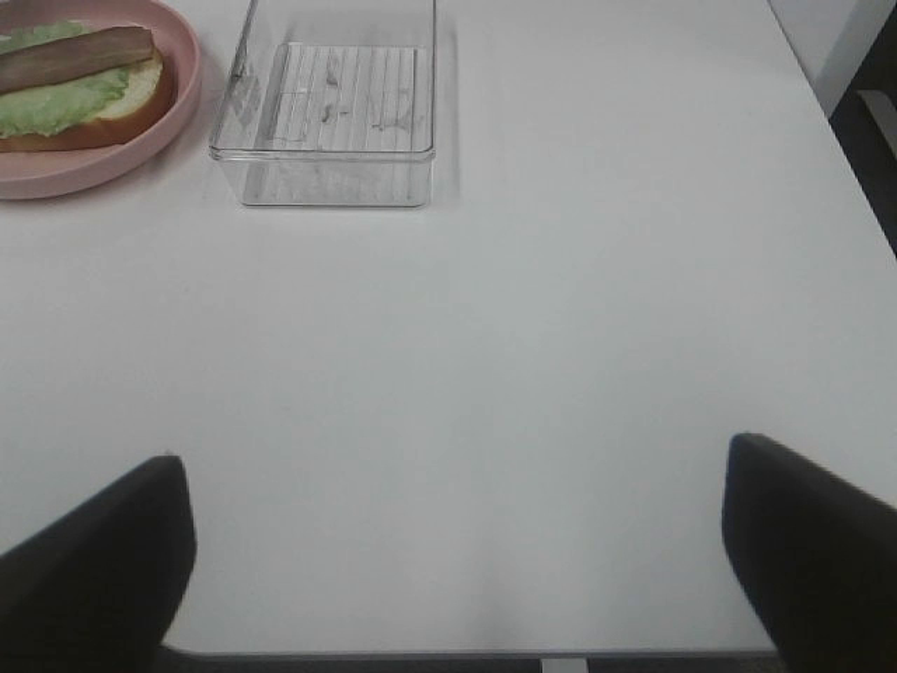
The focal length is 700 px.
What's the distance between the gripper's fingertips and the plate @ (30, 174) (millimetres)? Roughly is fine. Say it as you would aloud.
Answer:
four hundred forty-three millimetres
